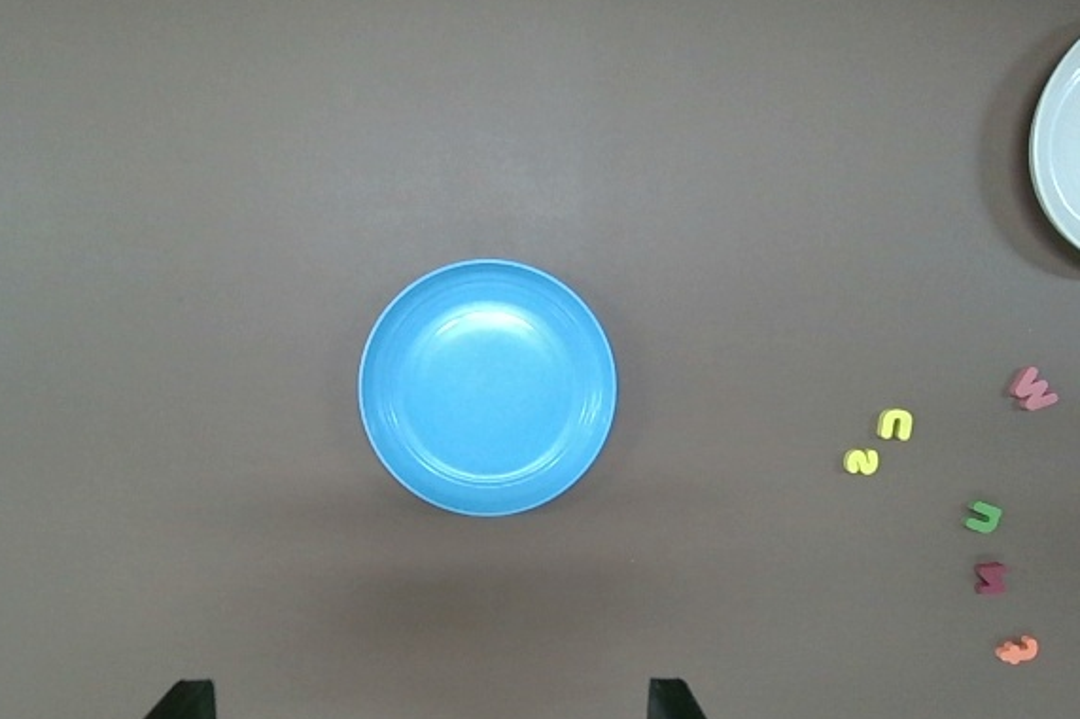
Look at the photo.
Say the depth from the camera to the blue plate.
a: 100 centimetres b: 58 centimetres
b

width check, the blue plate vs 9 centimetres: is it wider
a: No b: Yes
b

